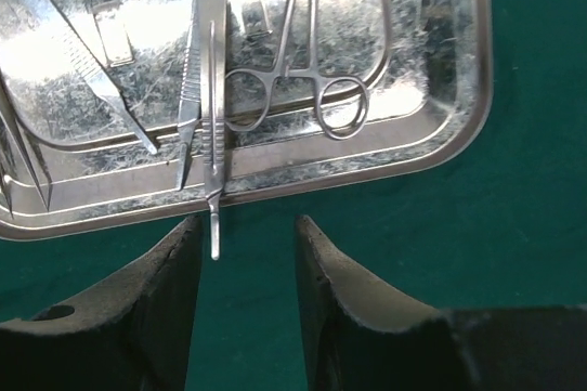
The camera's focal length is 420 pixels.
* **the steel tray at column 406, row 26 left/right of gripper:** Right.
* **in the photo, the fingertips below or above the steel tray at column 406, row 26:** Below.
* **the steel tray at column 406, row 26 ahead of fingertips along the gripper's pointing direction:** 8.0 centimeters.
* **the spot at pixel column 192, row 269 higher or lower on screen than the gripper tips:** Lower.
